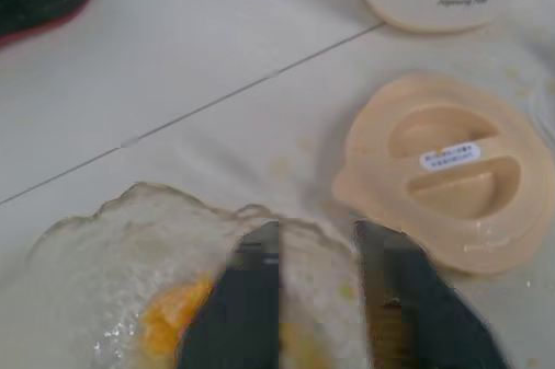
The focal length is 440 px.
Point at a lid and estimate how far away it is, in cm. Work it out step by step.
Position in the image: (448, 166)
Endpoints: (361, 112), (546, 229)
Size in pixels = √((546 − 361)² + (229 − 112)²) = 219 px
True size ≈ 13.5 cm
Distance = focal length × true size / size in pixels = 440 × 13.5 / 219 = 27.1 cm
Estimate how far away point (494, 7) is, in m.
0.32
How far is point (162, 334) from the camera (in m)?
0.23
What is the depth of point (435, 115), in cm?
30.4
